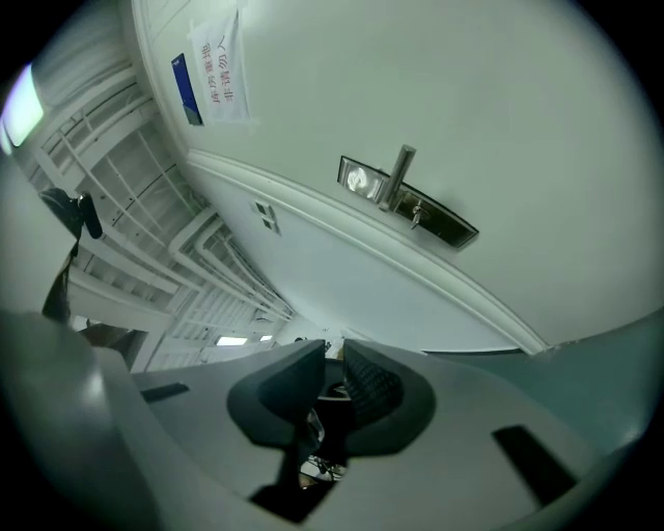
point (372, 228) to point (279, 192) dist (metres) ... 0.32
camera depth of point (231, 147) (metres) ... 0.41
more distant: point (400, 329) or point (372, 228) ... point (400, 329)
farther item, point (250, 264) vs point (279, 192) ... point (250, 264)
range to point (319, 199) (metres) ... 0.44
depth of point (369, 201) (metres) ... 0.36
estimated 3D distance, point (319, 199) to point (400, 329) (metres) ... 1.05
